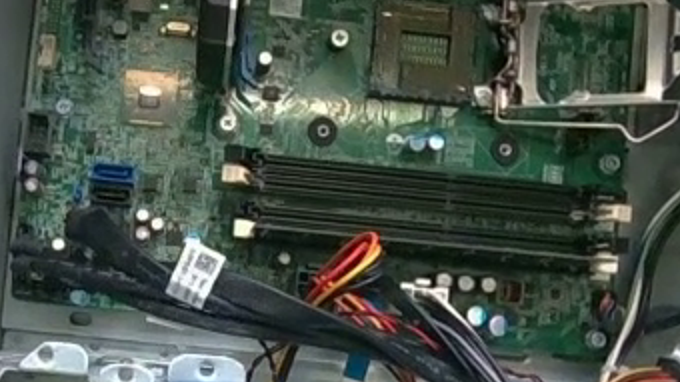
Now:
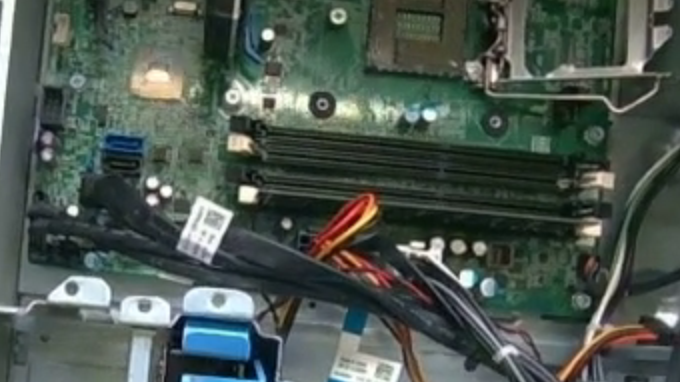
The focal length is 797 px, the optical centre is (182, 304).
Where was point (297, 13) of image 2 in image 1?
[295, 34]
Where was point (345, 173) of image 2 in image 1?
[346, 204]
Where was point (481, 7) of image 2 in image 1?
[490, 28]
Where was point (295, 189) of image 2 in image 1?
[293, 222]
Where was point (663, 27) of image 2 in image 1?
out of view
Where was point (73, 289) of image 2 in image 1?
[47, 355]
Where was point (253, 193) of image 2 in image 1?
[248, 226]
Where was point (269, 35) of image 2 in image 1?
[266, 58]
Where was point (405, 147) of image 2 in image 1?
[409, 176]
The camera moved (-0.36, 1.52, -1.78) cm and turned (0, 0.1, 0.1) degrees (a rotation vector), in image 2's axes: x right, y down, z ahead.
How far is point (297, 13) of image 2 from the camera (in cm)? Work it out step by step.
In image 1: (295, 34)
Lens distortion: small
With the camera's turn undone = (295, 34) rotated by (0, -0.1, -0.1) degrees = (293, 34)
Disparity in y = 34 − 13 = 21 px
Pixels from centre = 34 − 304 = -270 px
Depth = (focal length × move down − pixels from centre × move ahead) / disparity = (797 × 1.52 − (-270) × (-1.78)) / 21 = (1211.44 − 480.6) / 21 = 730.84 / 21 = 34.8 cm
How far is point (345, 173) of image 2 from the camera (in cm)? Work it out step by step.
In image 1: (346, 204)
Lens distortion: small
With the camera's turn undone = (346, 204) rotated by (0, -0.1, -0.1) degrees = (344, 204)
Disparity in y = 204 − 173 = 31 px
Pixels from centre = 204 − 304 = -100 px
Depth = (focal length × move down − pixels from centre × move ahead) / disparity = (797 × 1.52 − (-100) × (-1.78)) / 31 = (1211.44 − 178) / 31 = 1033.44 / 31 = 33.3 cm
